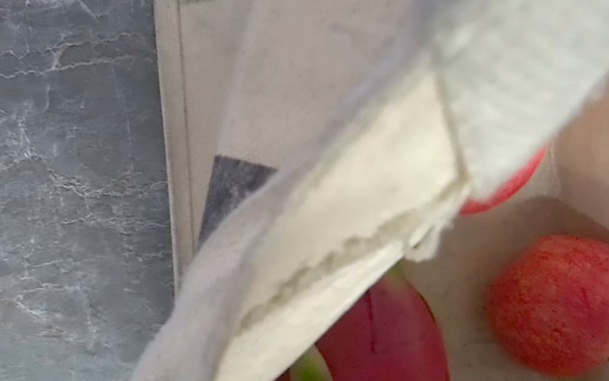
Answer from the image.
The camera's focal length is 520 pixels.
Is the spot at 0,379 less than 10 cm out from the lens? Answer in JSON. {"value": false}
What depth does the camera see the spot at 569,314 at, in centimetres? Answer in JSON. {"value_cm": 25.7}
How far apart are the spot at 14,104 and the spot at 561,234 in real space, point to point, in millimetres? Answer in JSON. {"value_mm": 282}
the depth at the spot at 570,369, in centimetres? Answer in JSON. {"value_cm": 26.4}
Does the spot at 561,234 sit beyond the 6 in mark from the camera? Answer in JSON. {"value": true}
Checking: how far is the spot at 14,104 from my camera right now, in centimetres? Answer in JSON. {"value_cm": 25.1}
